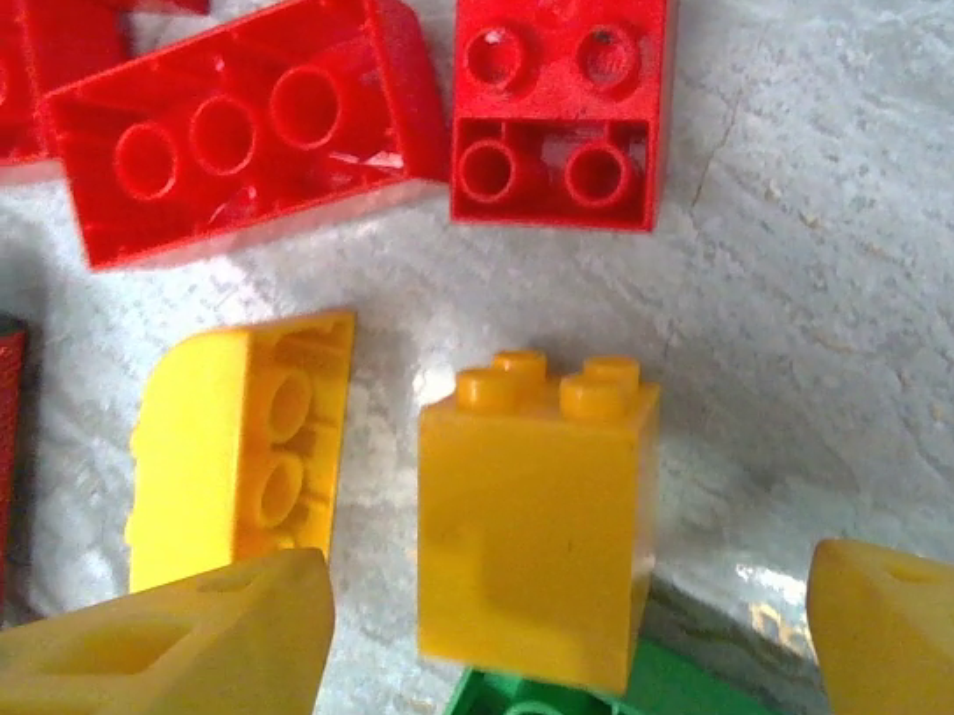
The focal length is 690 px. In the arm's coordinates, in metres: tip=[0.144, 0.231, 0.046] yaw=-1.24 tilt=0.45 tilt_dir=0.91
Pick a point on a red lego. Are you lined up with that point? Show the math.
Red lego: at (567, 11)
Spot straight below the gripper: (572, 576)
Gap right in the picture ≈ -0.002 m
Gap up in the picture ≈ 0.079 m
Picture right, in the arm's axes = (cos(yaw), sin(yaw)) = (cos(-1.24), sin(-1.24)) = (0.325, -0.946)
Picture up, in the arm's axes = (-sin(yaw), cos(yaw)) = (0.946, 0.325)
Move = gap right × picture right + gap up × picture up = -0.002 × (0.325, -0.946) + 0.079 × (0.946, 0.325) = (0.074, 0.028) m
Target = tip + move = (0.144, 0.231) + (0.074, 0.028) = (0.218, 0.259) m
Length of the move = √(0.074² + 0.028²) = 0.079 m
Lined up (within 0.02 m)? 0.079 ≥ 0.02, so no
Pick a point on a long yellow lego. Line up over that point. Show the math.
Long yellow lego: at (239, 424)
Spot straight below the gripper: (572, 576)
Gap right in the picture ≈ -0.053 m
Gap up in the picture ≈ 0.019 m
Picture right, in the arm's axes = (cos(yaw), sin(yaw)) = (cos(-1.24), sin(-1.24)) = (0.325, -0.946)
Picture up, in the arm's axes = (-sin(yaw), cos(yaw)) = (0.946, 0.325)
Move = gap right × picture right + gap up × picture up = -0.053 × (0.325, -0.946) + 0.019 × (0.946, 0.325) = (0.001, 0.056) m
Target = tip + move = (0.144, 0.231) + (0.001, 0.056) = (0.145, 0.287) m
Length of the move = √(0.001² + 0.056²) = 0.056 m
Lined up before the move (within 0.02 m)? 0.056 ≥ 0.02, so no
